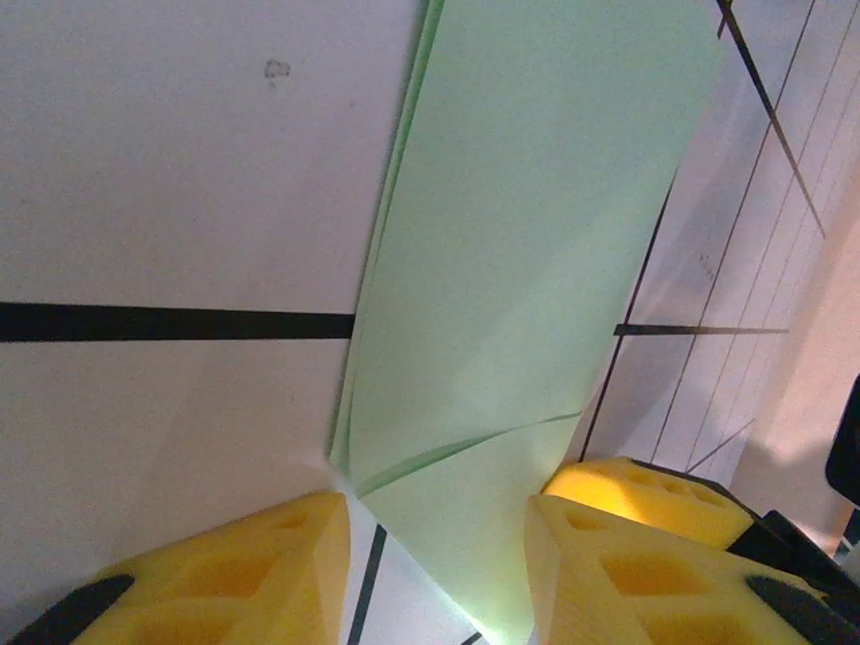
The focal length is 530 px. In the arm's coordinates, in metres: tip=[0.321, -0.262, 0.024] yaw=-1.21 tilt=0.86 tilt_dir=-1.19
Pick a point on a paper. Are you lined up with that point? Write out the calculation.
Paper: pixel (538, 242)
Spot straight below the gripper: (380, 482)
Gap right in the image ~ 0.048 m
Gap up in the image ~ 0.036 m
Image right, in the arm's axes = (cos(yaw), sin(yaw)) = (cos(-1.21), sin(-1.21)) = (0.353, -0.936)
Image up, in the arm's axes = (-sin(yaw), cos(yaw)) = (0.936, 0.353)
Move = gap right * image right + gap up * image up = 0.048 * (0.353, -0.936) + 0.036 * (0.936, 0.353) = (0.051, -0.032) m
New position = tip + move = (0.321, -0.262) + (0.051, -0.032) = (0.372, -0.294) m
Length of the move = sqrt(0.051**2 + (-0.032)**2) = 0.060 m
Lined up (within 0.02 m)? 0.060 >= 0.02, so no
